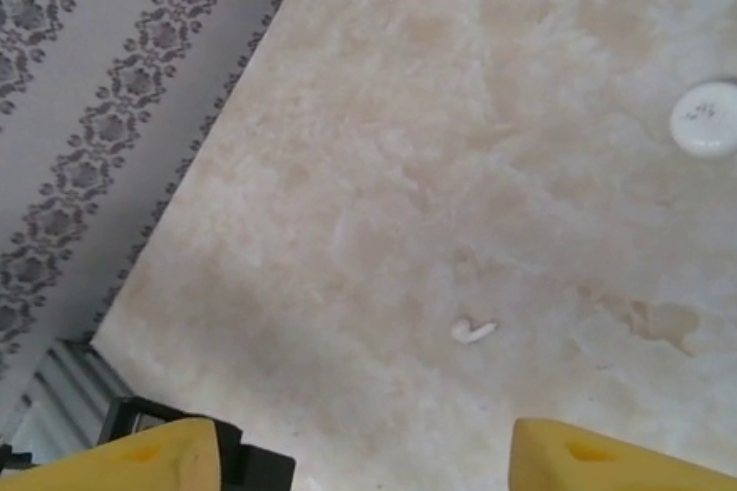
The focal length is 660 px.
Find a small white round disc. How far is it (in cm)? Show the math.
Location: (716, 118)
Endpoints: (714, 82), (714, 156)
Size in pixels = 156 - 82 = 74 px
True size ≈ 4.8 cm
Distance from the camera = focal length × true size / size in pixels = 660 × 4.8 / 74 = 42.8 cm
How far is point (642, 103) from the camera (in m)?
0.45
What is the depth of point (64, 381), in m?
0.72
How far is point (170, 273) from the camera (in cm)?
68.5
